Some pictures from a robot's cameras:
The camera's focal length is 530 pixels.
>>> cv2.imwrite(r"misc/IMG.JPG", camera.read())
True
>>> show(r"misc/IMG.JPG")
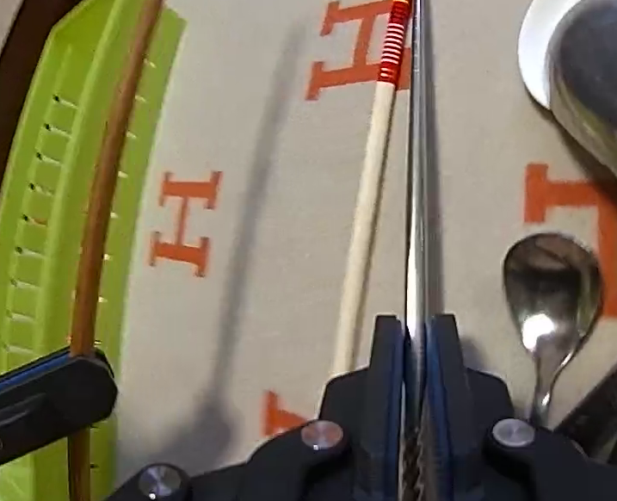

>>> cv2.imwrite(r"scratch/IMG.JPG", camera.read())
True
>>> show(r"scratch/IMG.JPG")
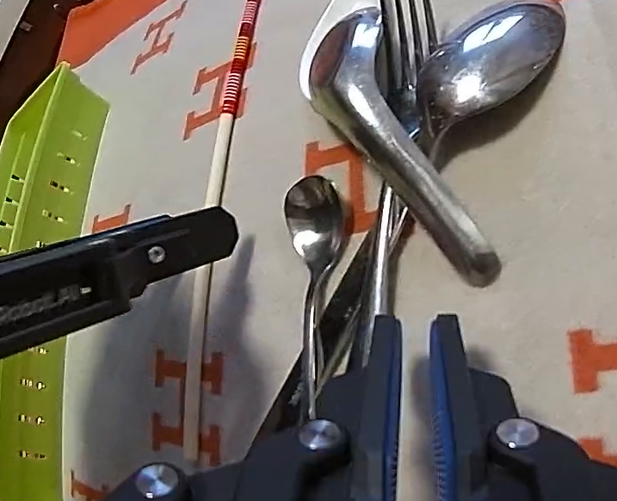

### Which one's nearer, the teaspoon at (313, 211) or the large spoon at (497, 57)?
large spoon

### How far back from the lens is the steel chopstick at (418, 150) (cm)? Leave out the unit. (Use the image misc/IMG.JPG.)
14.9

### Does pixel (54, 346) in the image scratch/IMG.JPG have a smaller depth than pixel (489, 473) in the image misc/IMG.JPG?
no

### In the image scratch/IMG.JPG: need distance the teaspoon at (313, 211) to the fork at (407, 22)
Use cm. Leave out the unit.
7.4

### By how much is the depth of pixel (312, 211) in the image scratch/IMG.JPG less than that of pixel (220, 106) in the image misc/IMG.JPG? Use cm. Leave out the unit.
5.3

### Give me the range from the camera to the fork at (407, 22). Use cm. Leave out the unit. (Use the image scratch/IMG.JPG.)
17.0

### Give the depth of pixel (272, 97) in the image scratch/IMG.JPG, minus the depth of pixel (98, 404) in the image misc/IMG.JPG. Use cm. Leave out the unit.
9.2

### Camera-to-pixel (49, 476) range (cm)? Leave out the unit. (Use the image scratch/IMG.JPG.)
25.9

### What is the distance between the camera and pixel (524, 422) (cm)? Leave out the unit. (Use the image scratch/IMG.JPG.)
7.9

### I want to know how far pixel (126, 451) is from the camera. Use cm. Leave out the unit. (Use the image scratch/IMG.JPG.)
22.8

